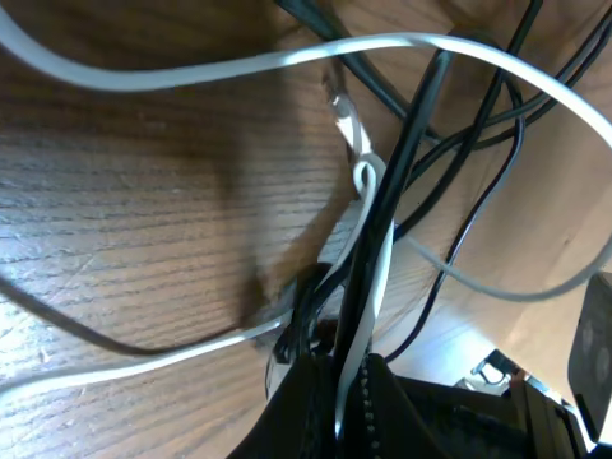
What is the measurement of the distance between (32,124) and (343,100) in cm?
7.6

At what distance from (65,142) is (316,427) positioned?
68mm

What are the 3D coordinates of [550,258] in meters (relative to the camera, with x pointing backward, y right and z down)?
(-0.632, 0.392, 0.046)

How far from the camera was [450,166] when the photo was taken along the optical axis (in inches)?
7.17

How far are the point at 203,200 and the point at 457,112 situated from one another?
0.380 ft

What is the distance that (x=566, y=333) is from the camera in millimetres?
738

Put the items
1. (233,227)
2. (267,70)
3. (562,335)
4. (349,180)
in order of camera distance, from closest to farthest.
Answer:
(267,70), (233,227), (349,180), (562,335)

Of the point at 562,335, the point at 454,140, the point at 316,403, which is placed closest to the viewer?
the point at 316,403

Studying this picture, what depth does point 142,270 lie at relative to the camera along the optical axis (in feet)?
0.348

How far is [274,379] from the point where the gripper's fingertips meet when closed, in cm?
9.5

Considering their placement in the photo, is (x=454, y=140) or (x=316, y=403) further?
(x=454, y=140)

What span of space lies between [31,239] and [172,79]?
0.041m

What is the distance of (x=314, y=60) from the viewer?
0.104m

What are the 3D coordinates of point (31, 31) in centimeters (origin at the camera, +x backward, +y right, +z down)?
(-6.6, -4.2, -3.0)

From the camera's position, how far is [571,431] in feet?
0.467

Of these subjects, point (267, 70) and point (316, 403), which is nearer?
point (316, 403)

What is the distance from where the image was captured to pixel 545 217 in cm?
42.2

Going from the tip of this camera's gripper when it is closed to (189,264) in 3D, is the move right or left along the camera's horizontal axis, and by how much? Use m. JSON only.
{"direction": "left", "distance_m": 0.039}

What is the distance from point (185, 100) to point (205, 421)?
5.28 inches

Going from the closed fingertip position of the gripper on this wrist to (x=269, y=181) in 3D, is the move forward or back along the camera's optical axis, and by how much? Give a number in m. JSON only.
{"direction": "forward", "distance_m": 0.023}

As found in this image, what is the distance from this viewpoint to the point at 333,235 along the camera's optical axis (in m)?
0.156

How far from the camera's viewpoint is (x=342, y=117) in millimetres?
123

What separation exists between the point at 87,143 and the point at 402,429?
0.244 feet

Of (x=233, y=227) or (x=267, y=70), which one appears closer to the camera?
(x=267, y=70)

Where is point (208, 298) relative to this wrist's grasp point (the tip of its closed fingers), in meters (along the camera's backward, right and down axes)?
(-0.034, -0.037, -0.013)

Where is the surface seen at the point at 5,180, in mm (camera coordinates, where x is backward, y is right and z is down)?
(-75, -52, -8)

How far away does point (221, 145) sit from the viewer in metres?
0.101
